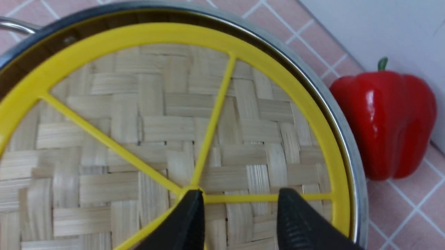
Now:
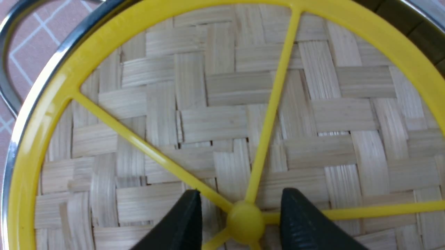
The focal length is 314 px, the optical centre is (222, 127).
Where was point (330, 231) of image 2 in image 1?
on the gripper
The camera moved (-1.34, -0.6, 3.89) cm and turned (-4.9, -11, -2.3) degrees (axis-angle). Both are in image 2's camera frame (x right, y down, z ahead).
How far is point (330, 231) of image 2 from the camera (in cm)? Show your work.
Same point in image 1: it moves with the camera, so can't triangulate
Depth ≈ 8.5 cm
